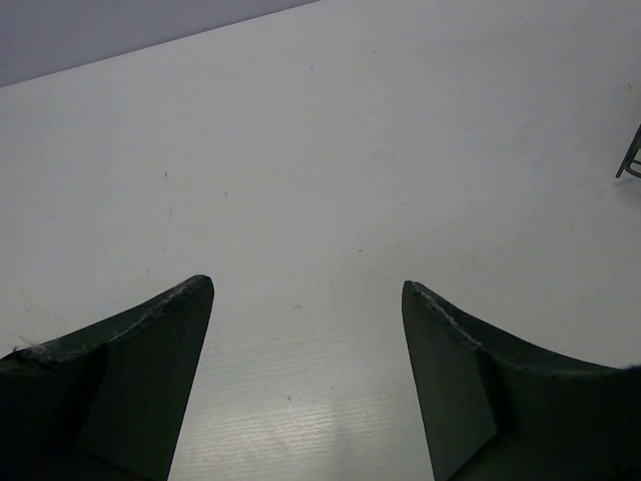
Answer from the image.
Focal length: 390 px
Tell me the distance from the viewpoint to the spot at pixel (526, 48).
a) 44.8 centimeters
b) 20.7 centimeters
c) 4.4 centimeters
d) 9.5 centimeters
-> a
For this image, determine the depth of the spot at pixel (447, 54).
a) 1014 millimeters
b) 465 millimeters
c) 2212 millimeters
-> b
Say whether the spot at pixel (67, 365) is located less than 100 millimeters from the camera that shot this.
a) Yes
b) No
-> a
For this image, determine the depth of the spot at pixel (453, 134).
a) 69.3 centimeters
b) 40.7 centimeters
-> b
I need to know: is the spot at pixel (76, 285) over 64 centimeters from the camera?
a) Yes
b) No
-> b
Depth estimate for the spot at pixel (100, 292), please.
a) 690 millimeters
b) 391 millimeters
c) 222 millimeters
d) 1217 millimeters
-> b
